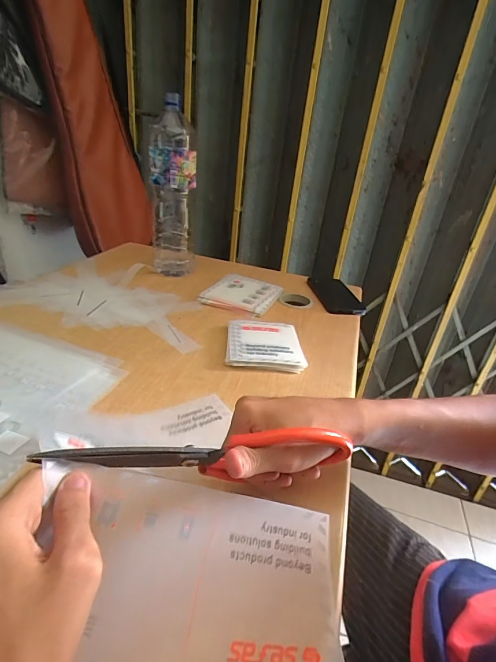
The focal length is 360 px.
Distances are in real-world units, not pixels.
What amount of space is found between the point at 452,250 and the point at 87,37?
3.265 feet

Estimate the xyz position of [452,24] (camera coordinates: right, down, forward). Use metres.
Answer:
(0.450, -0.674, 0.798)

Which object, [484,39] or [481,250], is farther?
[481,250]

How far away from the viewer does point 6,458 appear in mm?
311

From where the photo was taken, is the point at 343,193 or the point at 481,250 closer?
the point at 481,250

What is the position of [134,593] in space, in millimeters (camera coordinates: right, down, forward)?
(-67, 155, 214)

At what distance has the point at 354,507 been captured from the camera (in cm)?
57.1

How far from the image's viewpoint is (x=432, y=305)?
42.45 inches

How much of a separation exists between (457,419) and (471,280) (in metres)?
0.851

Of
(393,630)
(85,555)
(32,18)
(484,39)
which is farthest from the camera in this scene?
(484,39)

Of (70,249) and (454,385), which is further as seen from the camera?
(454,385)

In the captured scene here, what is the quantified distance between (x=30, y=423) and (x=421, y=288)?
1054mm

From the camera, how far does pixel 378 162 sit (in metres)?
0.945

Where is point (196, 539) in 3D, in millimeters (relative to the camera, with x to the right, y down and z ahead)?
(-33, 135, 236)

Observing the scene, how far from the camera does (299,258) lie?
1.091 metres

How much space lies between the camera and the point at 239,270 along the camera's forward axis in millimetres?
794

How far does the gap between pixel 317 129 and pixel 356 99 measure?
17.9cm

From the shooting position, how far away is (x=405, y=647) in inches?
15.85

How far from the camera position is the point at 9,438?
0.327 meters

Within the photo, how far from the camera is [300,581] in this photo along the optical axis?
9.92 inches

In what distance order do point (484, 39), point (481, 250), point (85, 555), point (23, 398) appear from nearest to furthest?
point (85, 555), point (23, 398), point (484, 39), point (481, 250)

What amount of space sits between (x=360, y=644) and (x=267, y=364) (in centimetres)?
35.9

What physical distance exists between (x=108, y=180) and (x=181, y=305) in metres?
0.469
